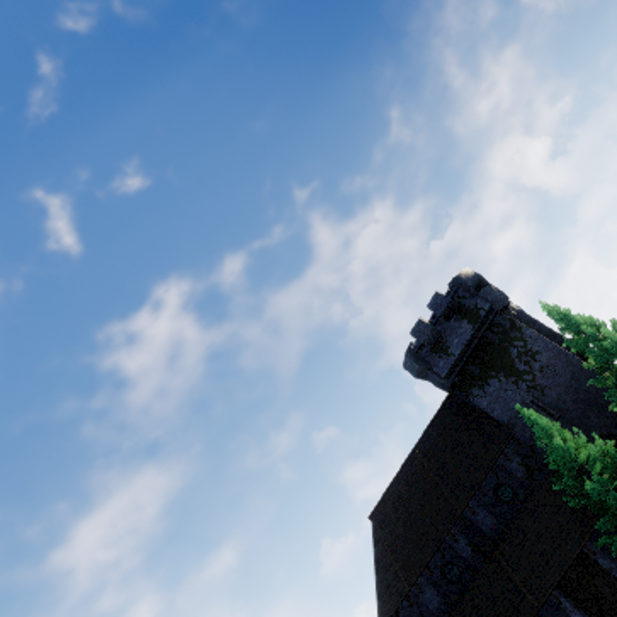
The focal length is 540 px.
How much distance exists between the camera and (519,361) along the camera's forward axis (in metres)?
33.9

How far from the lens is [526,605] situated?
96.0 ft

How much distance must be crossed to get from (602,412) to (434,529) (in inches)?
502

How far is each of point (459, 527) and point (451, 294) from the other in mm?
14552

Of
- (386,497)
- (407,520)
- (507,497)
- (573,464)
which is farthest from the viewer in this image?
(386,497)

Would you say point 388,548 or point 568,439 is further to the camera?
point 388,548

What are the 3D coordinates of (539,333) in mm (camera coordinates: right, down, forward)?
(14659, 1474, 33644)

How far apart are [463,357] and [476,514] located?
9.43m

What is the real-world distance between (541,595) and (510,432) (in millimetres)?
8490

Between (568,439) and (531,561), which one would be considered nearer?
(568,439)

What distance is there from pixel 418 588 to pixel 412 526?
368cm

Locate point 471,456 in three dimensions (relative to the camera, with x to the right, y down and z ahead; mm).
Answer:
(10626, 9270, 35239)

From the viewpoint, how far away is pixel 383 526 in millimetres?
39692

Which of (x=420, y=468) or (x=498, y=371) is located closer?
(x=498, y=371)

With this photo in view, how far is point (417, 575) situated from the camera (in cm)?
3534

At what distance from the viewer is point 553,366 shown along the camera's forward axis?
32.8 metres

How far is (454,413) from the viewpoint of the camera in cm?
3798

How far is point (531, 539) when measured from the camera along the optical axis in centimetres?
3037

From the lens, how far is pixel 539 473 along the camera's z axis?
3237cm

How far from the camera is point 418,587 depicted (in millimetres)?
35177

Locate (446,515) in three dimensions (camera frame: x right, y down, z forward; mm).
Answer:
(8880, 12859, 35161)

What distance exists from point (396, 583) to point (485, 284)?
2012 centimetres

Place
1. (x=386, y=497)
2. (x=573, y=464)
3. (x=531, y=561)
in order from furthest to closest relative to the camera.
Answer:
(x=386, y=497) → (x=531, y=561) → (x=573, y=464)
